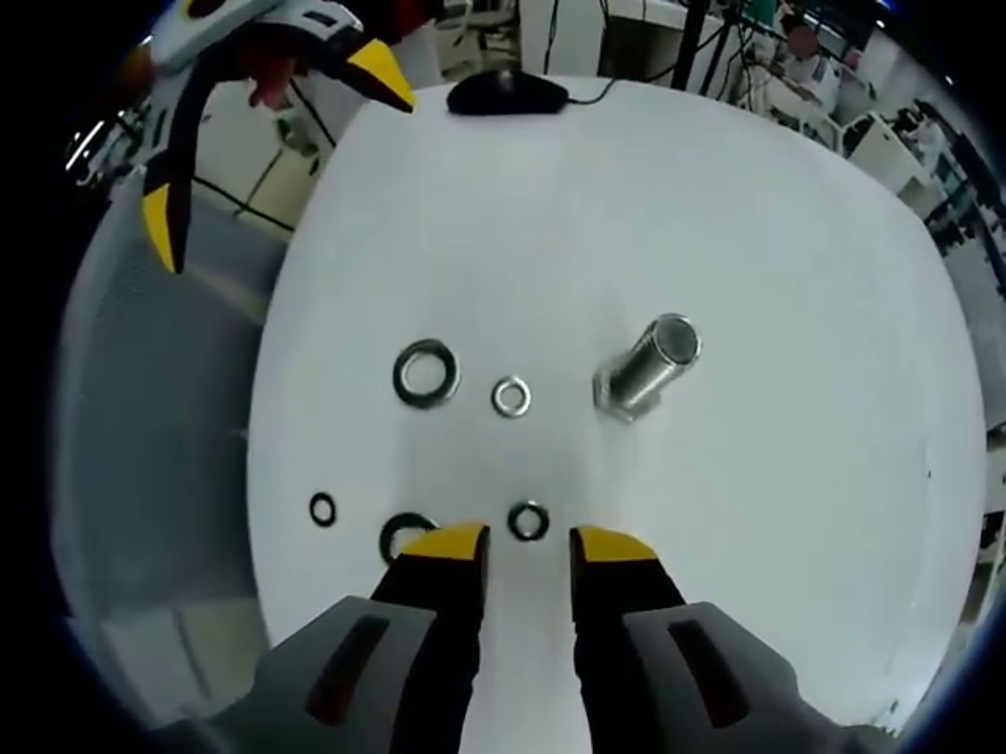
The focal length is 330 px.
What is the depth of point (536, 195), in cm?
19.3
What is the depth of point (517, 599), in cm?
13.0
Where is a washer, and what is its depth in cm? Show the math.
Pixel: (511, 384)
Endpoints: (511, 376), (511, 417)
Size in the image = 417 - 376 = 41 px
Real size ~ 1.9 cm
Depth = focal length * real size / size in the image = 330 * 1.9 / 41 = 15.3 cm
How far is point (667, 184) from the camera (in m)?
0.19
